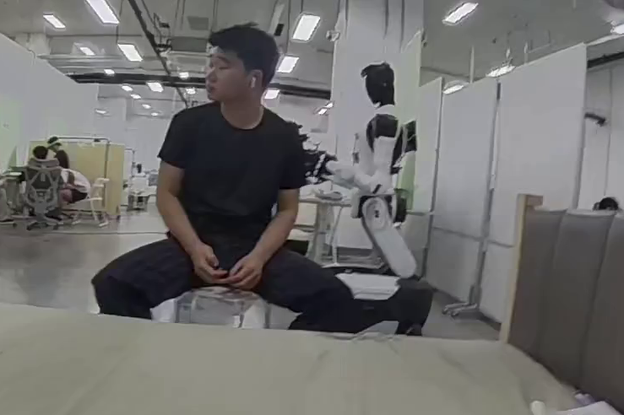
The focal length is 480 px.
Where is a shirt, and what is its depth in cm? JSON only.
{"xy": [238, 172], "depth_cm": 154.5}
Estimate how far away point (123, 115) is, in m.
7.101
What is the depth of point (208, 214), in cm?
156.5
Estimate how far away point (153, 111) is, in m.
7.132
